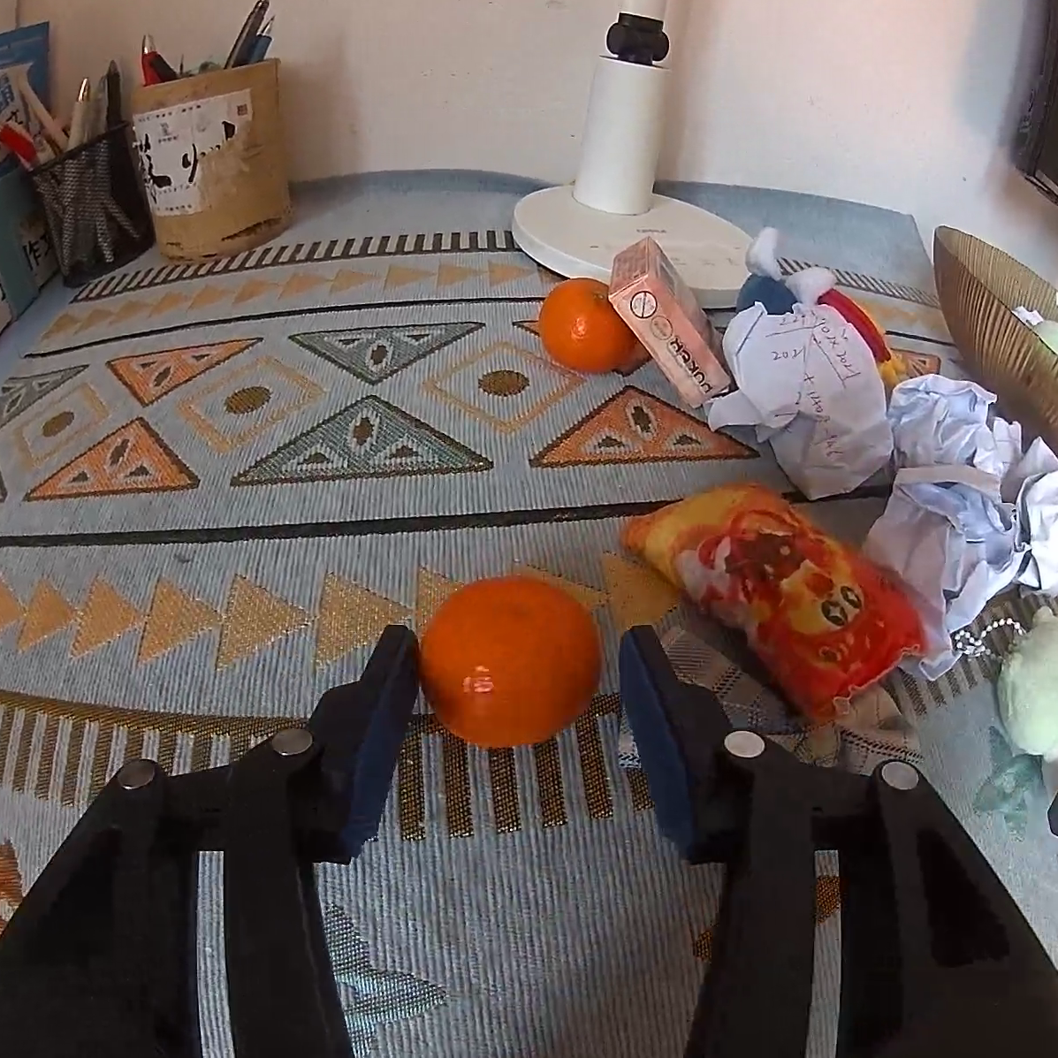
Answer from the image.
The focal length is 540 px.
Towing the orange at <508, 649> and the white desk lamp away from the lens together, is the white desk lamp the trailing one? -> no
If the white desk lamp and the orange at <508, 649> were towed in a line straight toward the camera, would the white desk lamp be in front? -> no
